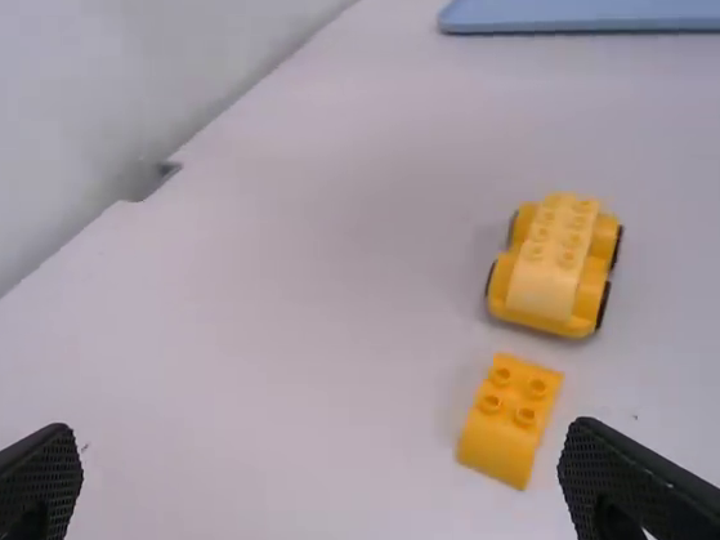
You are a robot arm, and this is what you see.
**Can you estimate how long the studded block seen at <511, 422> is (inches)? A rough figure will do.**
approximately 2 in

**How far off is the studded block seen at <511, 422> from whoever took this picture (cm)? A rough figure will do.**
approximately 22 cm

